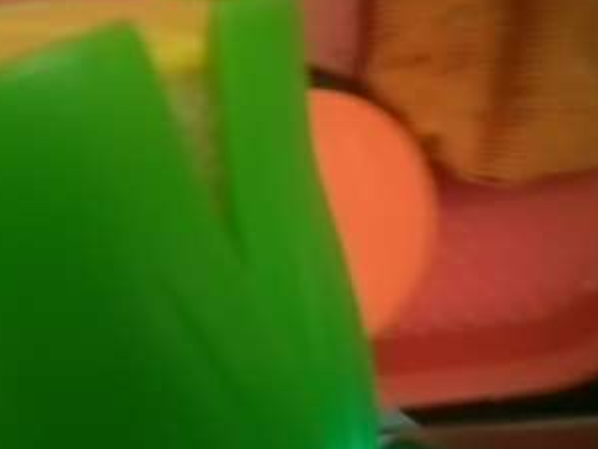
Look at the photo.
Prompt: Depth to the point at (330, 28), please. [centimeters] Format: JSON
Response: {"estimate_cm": 19.6}

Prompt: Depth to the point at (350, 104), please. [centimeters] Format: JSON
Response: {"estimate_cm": 17.4}

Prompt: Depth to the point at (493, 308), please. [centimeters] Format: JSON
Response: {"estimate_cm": 22.4}

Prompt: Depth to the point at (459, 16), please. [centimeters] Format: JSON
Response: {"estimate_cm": 18.8}

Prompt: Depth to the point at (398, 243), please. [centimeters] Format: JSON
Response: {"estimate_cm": 18.1}

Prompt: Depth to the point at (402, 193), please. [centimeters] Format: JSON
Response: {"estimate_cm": 18.0}

